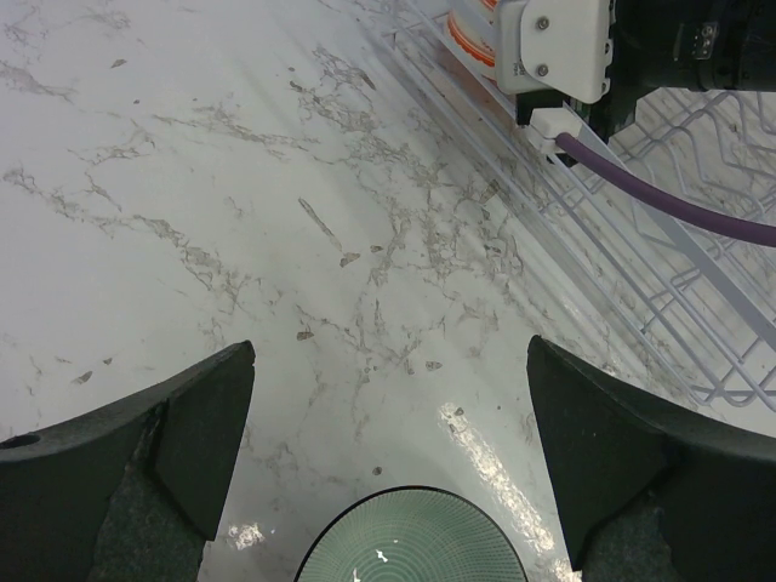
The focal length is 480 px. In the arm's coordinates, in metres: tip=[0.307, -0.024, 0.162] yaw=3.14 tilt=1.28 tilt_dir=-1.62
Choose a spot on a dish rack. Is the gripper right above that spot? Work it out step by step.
Dish rack: at (688, 291)
Spot straight below the gripper: (355, 420)
Error right in the image ~ 0.262 m
Error up in the image ~ 0.103 m
Image right, in the arm's axes = (cos(yaw), sin(yaw)) = (cos(3.14), sin(3.14)) = (-1.000, 0.002)
Image up, in the arm's axes = (-sin(yaw), cos(yaw)) = (-0.002, -1.000)
Move = error right * image right + error up * image up = 0.262 * (-1.000, 0.002) + 0.103 * (-0.002, -1.000) = (-0.262, -0.102) m
Target = tip + move = (0.307, -0.024) + (-0.262, -0.102) = (0.045, -0.126) m
Distance to move = sqrt((-0.262)**2 + (-0.102)**2) = 0.281 m
Lined up (within 0.02 m)? 0.281 >= 0.02, so no
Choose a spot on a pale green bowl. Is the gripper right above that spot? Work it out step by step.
Pale green bowl: at (405, 534)
Spot straight below the gripper: (355, 420)
Error right in the image ~ 0.028 m
Error up in the image ~ -0.062 m
Image right, in the arm's axes = (cos(yaw), sin(yaw)) = (cos(3.14), sin(3.14)) = (-1.000, 0.002)
Image up, in the arm's axes = (-sin(yaw), cos(yaw)) = (-0.002, -1.000)
Move = error right * image right + error up * image up = 0.028 * (-1.000, 0.002) + (-0.062) * (-0.002, -1.000) = (-0.028, 0.062) m
Target = tip + move = (0.307, -0.024) + (-0.028, 0.062) = (0.279, 0.038) m
Distance to move = sqrt((-0.028)**2 + 0.062**2) = 0.068 m
Lined up (within 0.02 m)? 0.068 >= 0.02, so no
